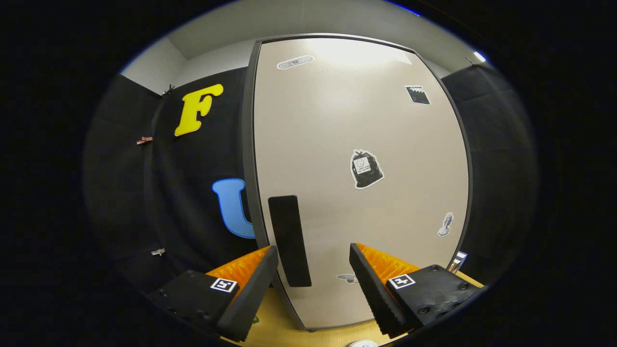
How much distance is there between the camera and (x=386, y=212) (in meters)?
0.18

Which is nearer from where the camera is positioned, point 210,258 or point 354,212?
point 354,212

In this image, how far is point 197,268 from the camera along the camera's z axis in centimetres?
51.5

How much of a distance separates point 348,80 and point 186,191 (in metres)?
0.76

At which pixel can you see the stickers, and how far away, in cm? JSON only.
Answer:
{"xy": [365, 168], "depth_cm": 17.5}

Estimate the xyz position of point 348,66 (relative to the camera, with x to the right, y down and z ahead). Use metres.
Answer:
(0.054, -0.194, 0.173)

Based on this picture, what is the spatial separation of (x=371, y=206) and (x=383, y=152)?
7.7cm

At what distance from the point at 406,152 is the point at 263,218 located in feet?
0.65

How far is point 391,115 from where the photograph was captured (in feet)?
0.57

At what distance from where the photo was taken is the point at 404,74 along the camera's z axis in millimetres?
173

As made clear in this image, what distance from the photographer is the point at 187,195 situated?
55.3 centimetres

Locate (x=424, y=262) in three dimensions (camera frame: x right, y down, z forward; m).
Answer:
(0.193, 0.163, 0.183)

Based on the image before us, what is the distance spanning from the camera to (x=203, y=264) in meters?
0.53

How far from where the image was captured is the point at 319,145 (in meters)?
0.17

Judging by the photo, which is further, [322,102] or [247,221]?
[247,221]

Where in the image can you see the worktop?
[274,313]

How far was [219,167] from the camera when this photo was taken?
1.911 ft

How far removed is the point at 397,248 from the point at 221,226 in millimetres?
657
